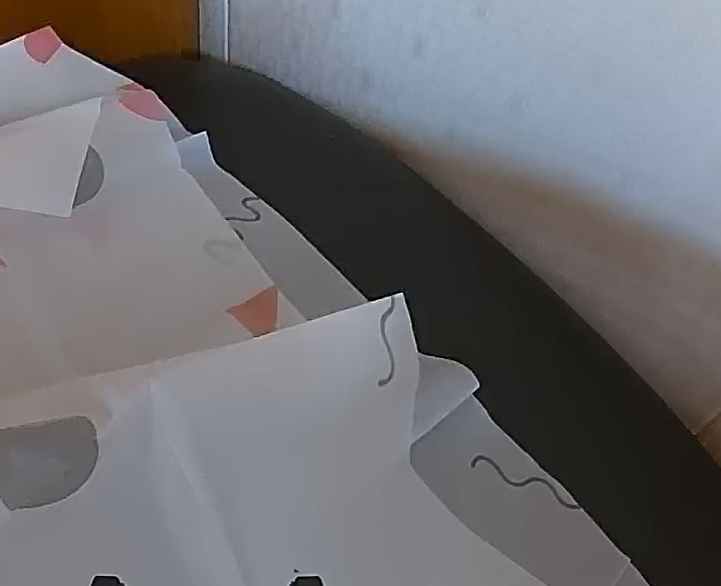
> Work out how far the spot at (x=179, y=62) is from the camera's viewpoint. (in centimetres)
38.2
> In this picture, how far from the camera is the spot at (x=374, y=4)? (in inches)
12.4
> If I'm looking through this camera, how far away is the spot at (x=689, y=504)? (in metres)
0.220
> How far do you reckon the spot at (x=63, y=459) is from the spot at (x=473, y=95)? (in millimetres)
256
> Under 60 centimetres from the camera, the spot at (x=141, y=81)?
yep
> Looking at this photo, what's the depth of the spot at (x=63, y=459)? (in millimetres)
127
